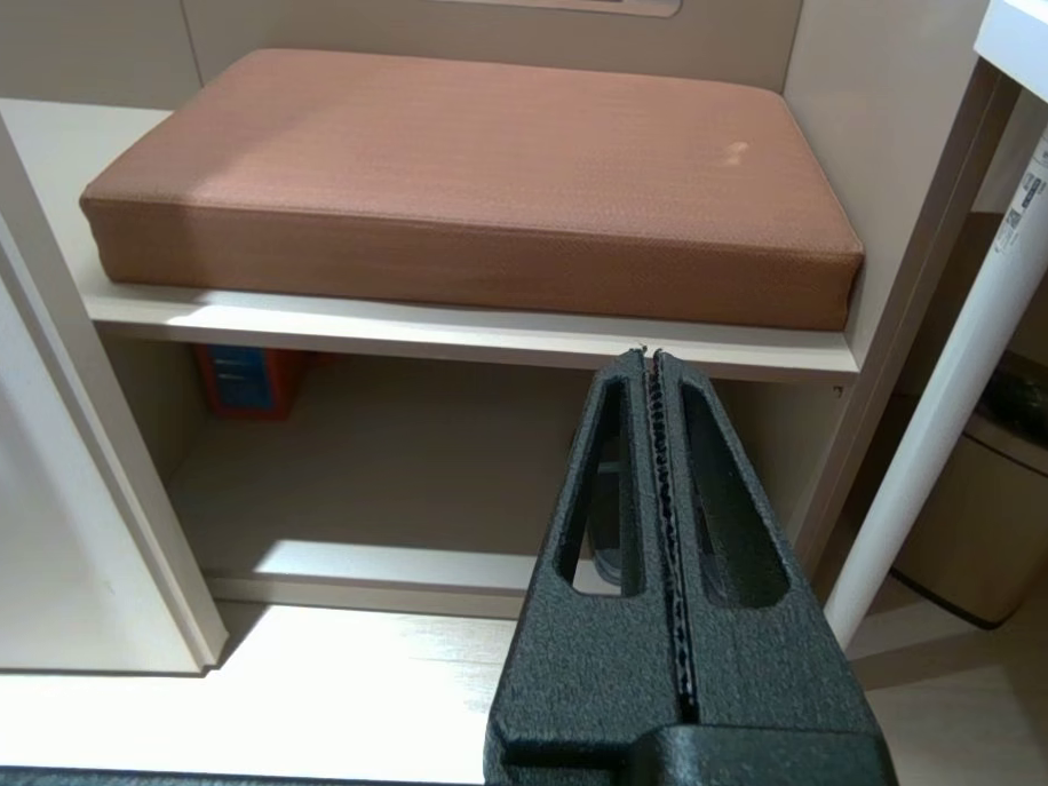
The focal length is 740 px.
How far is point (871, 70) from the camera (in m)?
0.658
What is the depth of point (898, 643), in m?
0.922
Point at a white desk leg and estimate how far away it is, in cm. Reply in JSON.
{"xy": [968, 367], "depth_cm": 54.4}
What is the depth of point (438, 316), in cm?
67.1
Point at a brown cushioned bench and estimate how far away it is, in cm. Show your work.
Position in the image: (482, 172)
Endpoints: (116, 159), (842, 210)
Size in pixels = √((842 − 116)² + (210 − 159)²) = 728 px
Real size ≈ 66.2 cm
Distance from the camera = focal length × real size / size in pixels = 740 × 66.2 / 728 = 67.3 cm
